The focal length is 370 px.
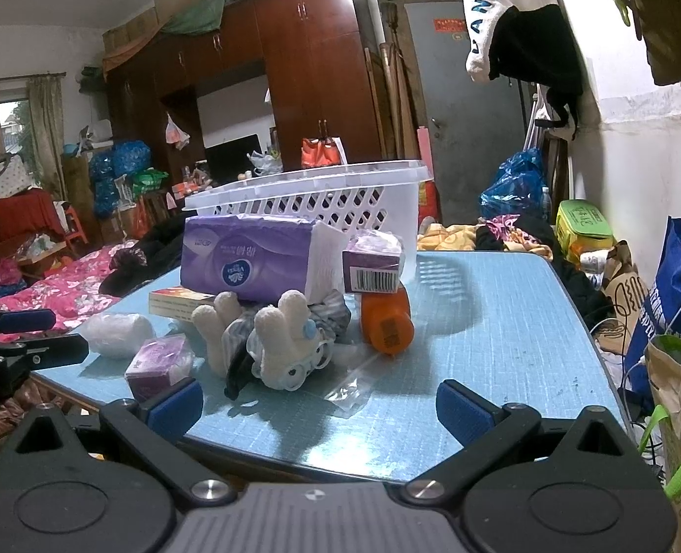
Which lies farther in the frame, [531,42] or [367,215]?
[531,42]

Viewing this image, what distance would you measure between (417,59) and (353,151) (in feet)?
3.003

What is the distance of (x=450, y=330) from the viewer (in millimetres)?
306

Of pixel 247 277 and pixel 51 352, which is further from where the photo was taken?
pixel 247 277

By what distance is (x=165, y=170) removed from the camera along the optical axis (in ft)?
10.150

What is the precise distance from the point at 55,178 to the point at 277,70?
248.3 centimetres

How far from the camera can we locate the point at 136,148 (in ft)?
9.372

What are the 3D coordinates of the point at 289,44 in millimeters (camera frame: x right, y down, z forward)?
(-359, -1752, 2346)

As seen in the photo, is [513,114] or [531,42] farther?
[513,114]

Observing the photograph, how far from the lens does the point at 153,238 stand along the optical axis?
159.6cm

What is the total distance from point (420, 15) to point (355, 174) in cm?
277.0

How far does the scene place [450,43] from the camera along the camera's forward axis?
7.465ft

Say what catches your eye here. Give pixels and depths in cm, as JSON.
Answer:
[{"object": "orange bottle", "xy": [386, 322], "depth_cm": 26.2}, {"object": "bench", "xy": [497, 320], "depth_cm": 31.1}, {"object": "plush toy", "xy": [286, 350], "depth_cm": 22.2}]

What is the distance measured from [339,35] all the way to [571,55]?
1.754 metres

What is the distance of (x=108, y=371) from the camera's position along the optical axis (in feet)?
0.965

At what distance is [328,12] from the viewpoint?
2.167 m

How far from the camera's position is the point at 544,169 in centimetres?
157.3

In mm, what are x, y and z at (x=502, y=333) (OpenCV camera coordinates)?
(139, 47, 290)
